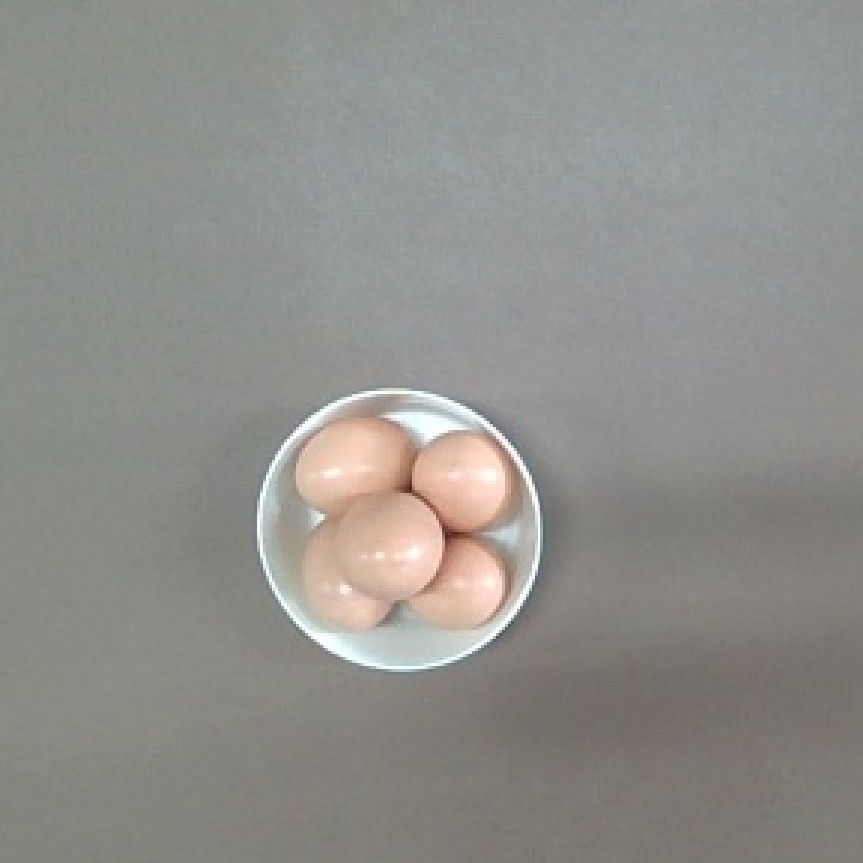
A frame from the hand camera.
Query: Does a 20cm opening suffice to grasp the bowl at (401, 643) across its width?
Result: yes
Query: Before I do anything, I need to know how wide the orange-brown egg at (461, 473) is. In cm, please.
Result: 3.6cm
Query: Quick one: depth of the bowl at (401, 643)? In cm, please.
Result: 50.0cm
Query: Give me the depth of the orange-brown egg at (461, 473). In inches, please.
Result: 18.6in
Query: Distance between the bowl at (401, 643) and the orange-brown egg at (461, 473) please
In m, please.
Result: 0.082m
